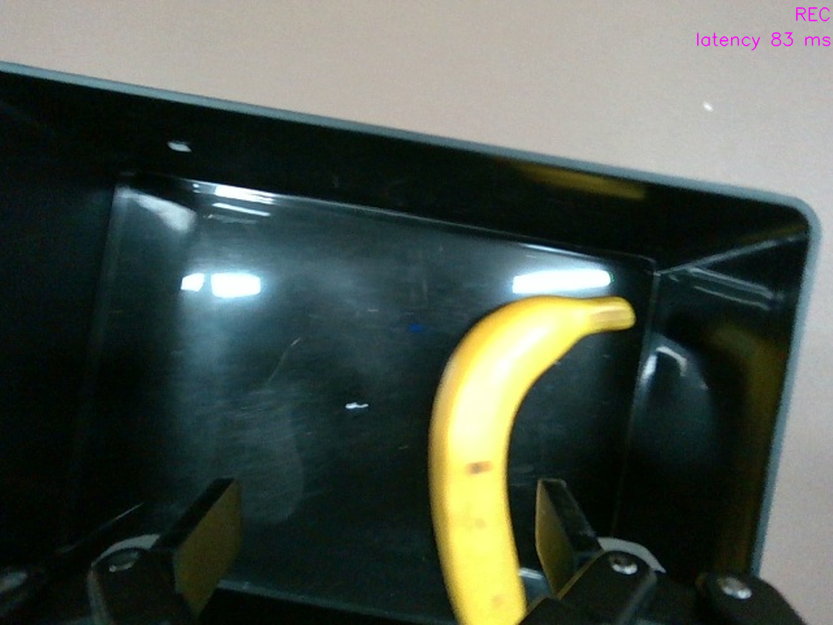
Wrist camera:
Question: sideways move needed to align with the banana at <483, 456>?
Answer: Around 4.0 centimetres to the right.

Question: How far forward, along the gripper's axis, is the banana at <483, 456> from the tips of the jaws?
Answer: 7.1 centimetres in the pointing direction.

